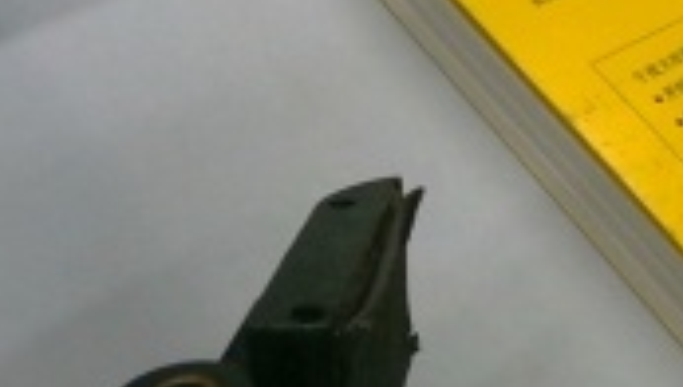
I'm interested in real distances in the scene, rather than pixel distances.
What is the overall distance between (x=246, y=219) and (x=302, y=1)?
2.28 inches

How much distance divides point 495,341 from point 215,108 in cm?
7.3

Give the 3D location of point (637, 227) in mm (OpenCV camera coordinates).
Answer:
(54, 6, 149)

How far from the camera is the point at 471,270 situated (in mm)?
160

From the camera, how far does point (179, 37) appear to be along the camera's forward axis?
18.9 cm

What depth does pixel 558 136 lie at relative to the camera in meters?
0.159

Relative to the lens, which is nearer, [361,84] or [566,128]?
[566,128]

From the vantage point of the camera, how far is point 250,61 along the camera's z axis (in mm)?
186

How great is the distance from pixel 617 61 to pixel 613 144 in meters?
0.021

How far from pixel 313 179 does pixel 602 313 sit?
61mm

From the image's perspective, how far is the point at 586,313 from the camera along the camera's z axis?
0.510 feet

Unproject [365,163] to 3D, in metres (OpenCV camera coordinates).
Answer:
(0.005, -0.006, 0.173)

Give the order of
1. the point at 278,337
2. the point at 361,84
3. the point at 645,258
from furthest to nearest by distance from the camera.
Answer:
1. the point at 361,84
2. the point at 645,258
3. the point at 278,337

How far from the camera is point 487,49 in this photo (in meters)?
0.167

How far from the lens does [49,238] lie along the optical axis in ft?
0.529

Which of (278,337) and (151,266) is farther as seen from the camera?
(151,266)

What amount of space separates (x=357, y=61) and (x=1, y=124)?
0.069m

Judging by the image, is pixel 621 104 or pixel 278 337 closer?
pixel 278 337

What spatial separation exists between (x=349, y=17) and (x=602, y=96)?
6.3 centimetres

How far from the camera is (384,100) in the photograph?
0.182 meters

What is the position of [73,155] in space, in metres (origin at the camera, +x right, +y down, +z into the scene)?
(-0.048, -0.007, 0.171)

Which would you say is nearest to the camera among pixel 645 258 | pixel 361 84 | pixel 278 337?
pixel 278 337

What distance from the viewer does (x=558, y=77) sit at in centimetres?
16.0
